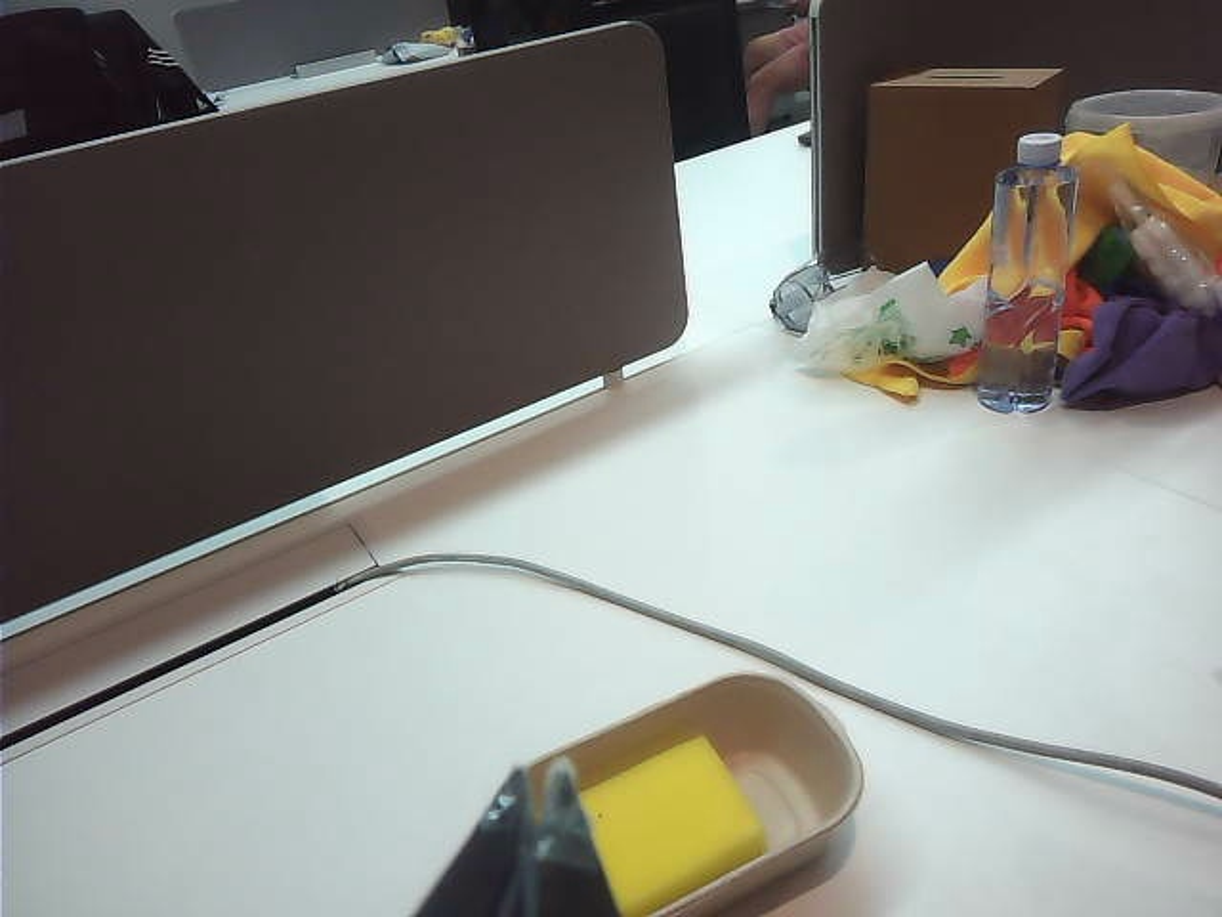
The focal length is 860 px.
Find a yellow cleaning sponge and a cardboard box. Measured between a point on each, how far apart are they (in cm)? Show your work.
Yellow cleaning sponge: pixel (669, 824), depth ≈ 45.4 cm
Cardboard box: pixel (955, 155), depth ≈ 92.2 cm
Gap in the image plane ≈ 60.7 cm
Depth gap = 92.2 - 45.4 = 46.8 cm
Distance = √(gap in the image plane² + depth gap²) = √(60.7² + 46.8²) = 76.6 cm
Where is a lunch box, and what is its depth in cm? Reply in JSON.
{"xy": [825, 755], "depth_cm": 47.8}
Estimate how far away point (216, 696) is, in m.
0.62
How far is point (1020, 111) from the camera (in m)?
0.86
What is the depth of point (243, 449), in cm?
72.2
